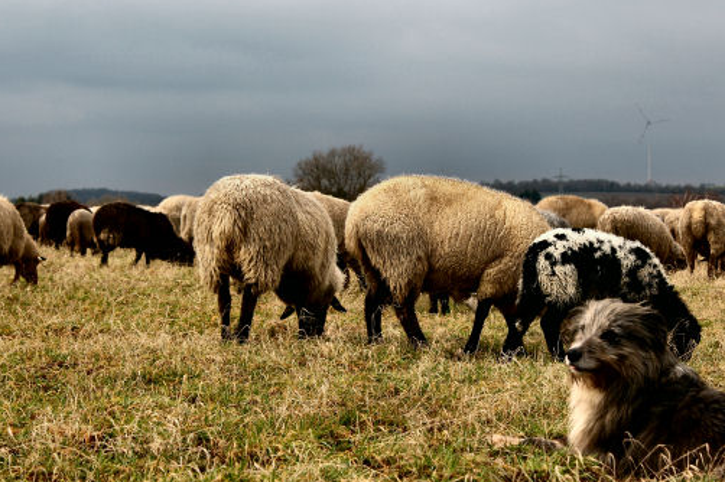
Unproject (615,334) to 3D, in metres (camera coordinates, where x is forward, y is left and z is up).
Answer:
(3.79, -1.41, -0.52)

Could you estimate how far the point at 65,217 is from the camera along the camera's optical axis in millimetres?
26121

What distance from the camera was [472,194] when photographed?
331 inches

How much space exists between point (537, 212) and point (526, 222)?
528 millimetres

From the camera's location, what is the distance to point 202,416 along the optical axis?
15.0 feet

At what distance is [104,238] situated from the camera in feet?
64.8

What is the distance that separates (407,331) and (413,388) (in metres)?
2.73

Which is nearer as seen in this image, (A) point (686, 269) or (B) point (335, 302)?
(B) point (335, 302)

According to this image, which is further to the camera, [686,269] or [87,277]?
[686,269]

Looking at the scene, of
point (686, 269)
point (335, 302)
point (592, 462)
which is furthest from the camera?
point (686, 269)

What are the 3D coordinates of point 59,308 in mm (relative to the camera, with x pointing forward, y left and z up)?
(9868, 4291, -948)

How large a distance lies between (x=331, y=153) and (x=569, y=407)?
51593mm

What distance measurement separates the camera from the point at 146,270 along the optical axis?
14818 mm

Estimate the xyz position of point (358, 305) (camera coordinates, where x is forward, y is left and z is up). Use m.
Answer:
(11.84, 0.06, -1.11)

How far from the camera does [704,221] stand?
703 inches

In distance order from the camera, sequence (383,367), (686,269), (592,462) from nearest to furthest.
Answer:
1. (592,462)
2. (383,367)
3. (686,269)

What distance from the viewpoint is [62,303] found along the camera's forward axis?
1019 centimetres

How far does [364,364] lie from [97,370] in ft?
7.86

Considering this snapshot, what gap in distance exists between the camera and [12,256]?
42.0 feet

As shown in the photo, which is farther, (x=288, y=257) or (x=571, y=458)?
(x=288, y=257)

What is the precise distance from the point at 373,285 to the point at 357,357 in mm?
1712

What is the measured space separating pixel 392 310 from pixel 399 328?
1.69 meters

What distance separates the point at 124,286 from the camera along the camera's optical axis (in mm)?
11626
